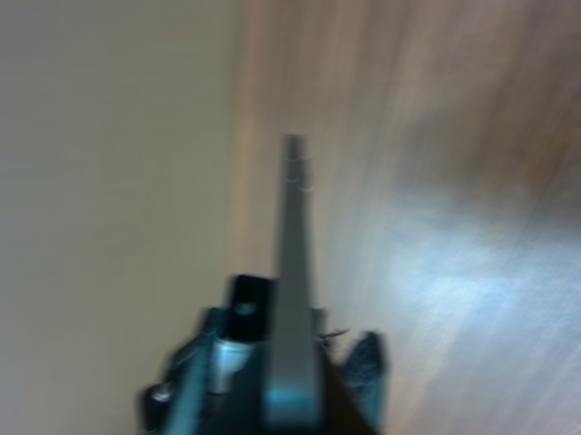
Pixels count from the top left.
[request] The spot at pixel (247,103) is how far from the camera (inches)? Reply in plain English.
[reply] It's 21.7 inches away.
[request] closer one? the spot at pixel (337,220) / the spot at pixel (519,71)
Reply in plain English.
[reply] The spot at pixel (519,71), it seems.
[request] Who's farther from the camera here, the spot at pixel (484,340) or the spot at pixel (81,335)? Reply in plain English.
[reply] The spot at pixel (81,335) sits farther back.
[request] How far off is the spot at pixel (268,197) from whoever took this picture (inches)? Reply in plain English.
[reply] 22.9 inches from the camera.
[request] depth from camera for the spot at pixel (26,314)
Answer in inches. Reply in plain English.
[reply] Roughly 18.7 inches from the viewpoint.
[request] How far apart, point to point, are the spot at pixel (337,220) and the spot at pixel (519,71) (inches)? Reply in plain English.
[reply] 10.0 inches or so.
